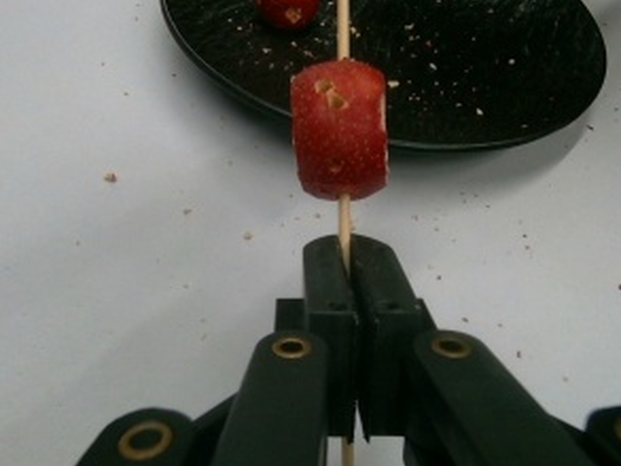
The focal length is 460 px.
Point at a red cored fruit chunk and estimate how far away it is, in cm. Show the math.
Location: (338, 85)
Edges: (336, 62), (342, 193)
Apparent size = √((342 - 336)² + (193 - 62)²) = 131 px
True size ≈ 2.4 cm
Distance from the camera = focal length × true size / apparent size = 460 × 2.4 / 131 = 8.4 cm
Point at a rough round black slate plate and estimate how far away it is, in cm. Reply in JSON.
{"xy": [488, 60], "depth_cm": 21.7}
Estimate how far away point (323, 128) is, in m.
0.081
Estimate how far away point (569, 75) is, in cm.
20.3
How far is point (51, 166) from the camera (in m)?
0.170
